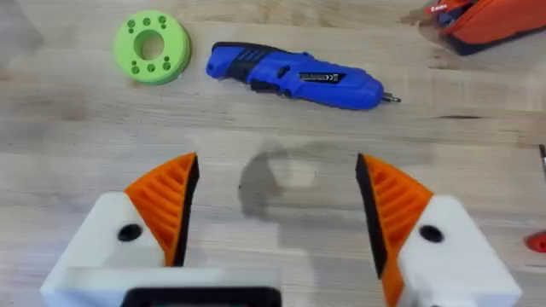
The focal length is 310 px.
* **lens-to-surface at (416,73) distance:** 15 inches
* **the surface at (5,37) distance from the surface at (240,203):** 15 inches
* **the surface at (236,260) distance from lens:** 15 inches
* **3D distance between the surface at (168,43) and the surface at (515,178):** 18 inches
* **the surface at (416,73) → the surface at (236,260) length:** 12 inches
* **the surface at (5,37) camera range:** 16 inches
* **range to the surface at (11,275):** 15 inches
